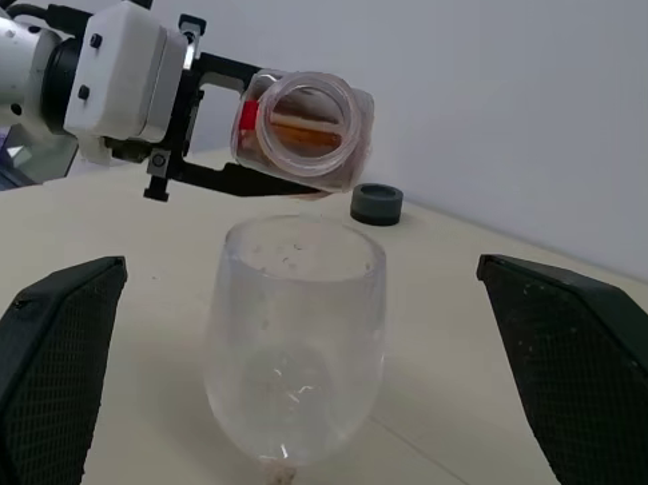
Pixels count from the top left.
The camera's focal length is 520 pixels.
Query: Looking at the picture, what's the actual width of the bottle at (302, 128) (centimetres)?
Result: 5.6
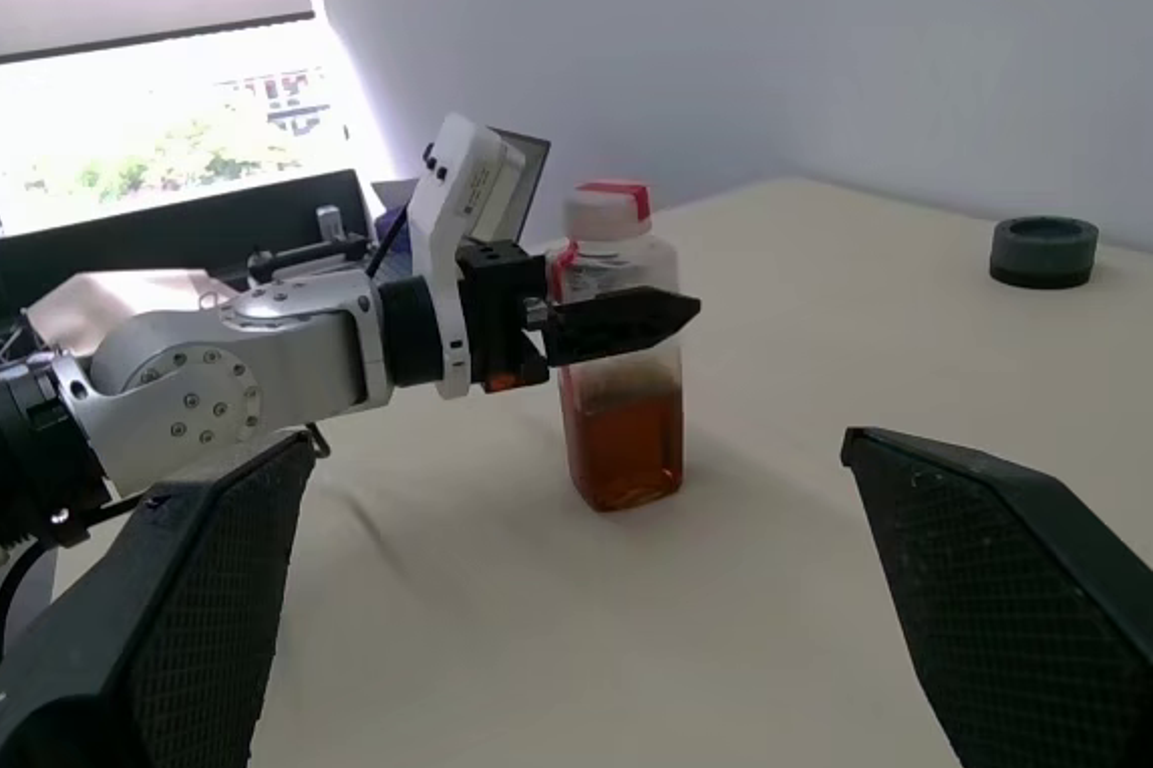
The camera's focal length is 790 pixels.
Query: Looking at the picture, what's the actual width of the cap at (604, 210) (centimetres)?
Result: 3.7
